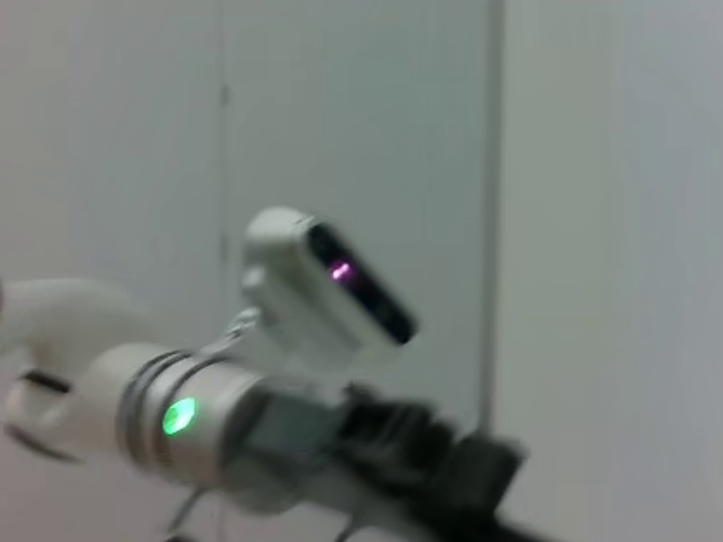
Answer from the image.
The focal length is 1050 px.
Next: point (529,162) or point (708,396), which is closer to the camera? point (708,396)
How far away does point (369,157) sit from the point where this was shot (centimeters)? No need to be exact. Number only. 135
camera distance: point (598,445) less than point (165,112)? Yes.
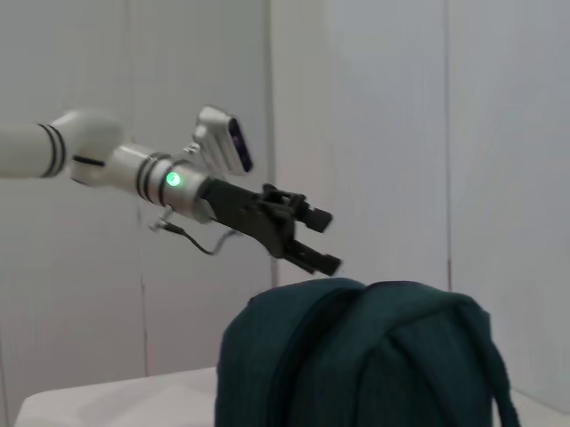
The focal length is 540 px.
How far away does point (247,15) sit from the point where this was shot (centimeters)? No need to be exact. Number only. 139
camera distance: point (482,31) less than point (12,120)? Yes.
